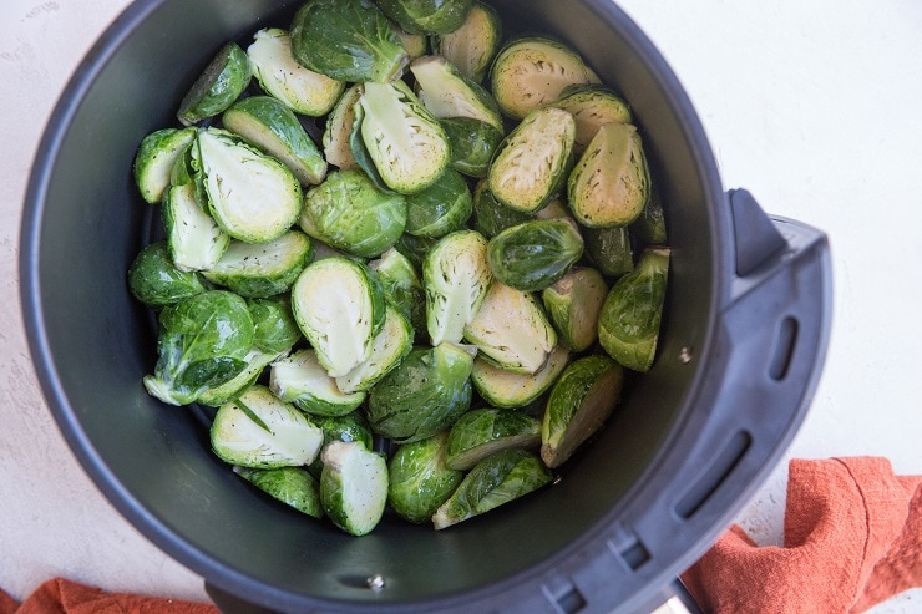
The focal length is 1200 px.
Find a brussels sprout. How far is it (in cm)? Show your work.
Position in the image: (636, 311)
Endpoints: (622, 364), (653, 248)
Size in the image = sqrt((653 - 622)^2 + (364 - 248)^2) = 120 px
True size ≈ 4.0 cm
Depth = focal length * true size / size in the image = 1200 * 4.0 / 120 = 40.0 cm
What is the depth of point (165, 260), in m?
0.41
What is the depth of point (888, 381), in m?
0.47
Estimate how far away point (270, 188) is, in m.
0.41
